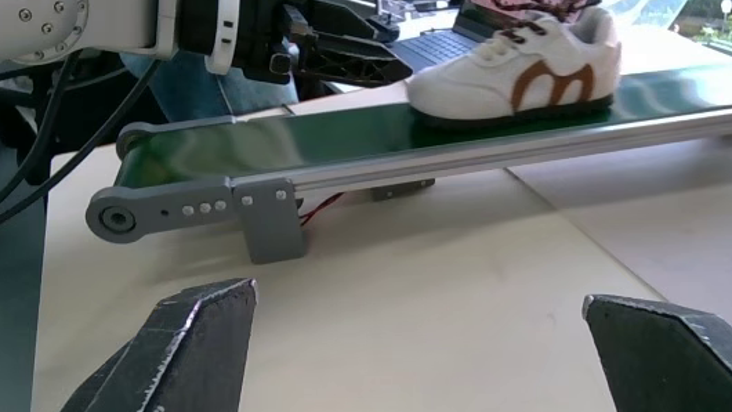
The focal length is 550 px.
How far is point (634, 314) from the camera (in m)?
0.09
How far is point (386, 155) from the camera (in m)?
0.34
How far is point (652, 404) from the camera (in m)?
0.08
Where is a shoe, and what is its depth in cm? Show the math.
Pixel: (540, 68)
Opposite edges: (407, 83), (621, 55)
Size in the image = sqrt((621 - 407)^2 + (83 - 55)^2) = 216 px
Physical size ≈ 14.6 cm
Distance = focal length * physical size / size in the image = 550 * 14.6 / 216 = 37.2 cm
